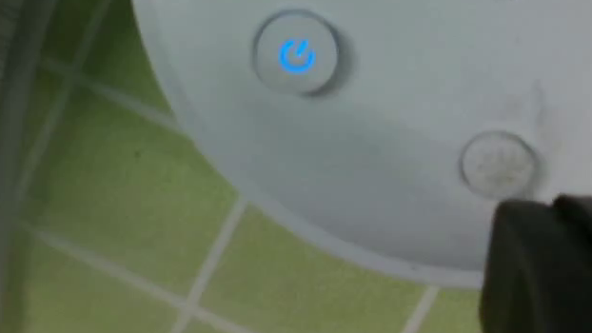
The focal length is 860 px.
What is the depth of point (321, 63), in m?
0.155
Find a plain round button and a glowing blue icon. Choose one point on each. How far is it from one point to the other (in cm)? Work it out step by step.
Plain round button: at (497, 162), depth ≈ 15.6 cm
Glowing blue icon: at (297, 54), depth ≈ 15.5 cm
Offset in the image plane ≈ 4.1 cm
Depth offset = 15.6 - 15.5 = 0.1 cm
Straight-line distance = √(offset in the image plane² + depth offset²) = √(4.1² + 0.1²) = 4.1 cm
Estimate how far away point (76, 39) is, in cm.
19.3
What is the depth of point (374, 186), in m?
0.162
